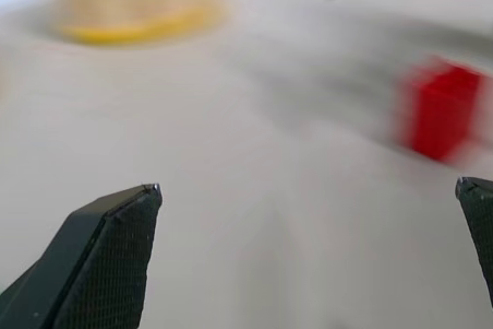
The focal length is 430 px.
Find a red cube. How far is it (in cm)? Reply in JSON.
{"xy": [443, 109], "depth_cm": 20.8}
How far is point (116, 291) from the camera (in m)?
0.073
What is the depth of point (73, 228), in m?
0.072
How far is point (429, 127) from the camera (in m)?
0.219
